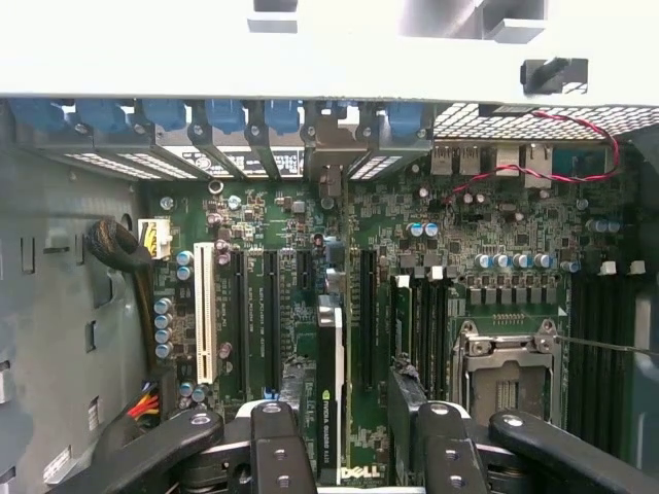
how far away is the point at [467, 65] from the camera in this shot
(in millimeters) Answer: Estimated at 109 millimeters.
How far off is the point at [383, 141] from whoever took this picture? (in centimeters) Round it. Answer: 15 centimeters or so.
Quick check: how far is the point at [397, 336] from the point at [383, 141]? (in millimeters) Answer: 141 millimeters or so.
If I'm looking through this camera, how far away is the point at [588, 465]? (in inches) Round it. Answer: Approximately 3 inches.
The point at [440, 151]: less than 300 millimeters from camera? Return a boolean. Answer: True
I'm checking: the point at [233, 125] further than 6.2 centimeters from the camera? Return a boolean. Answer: True
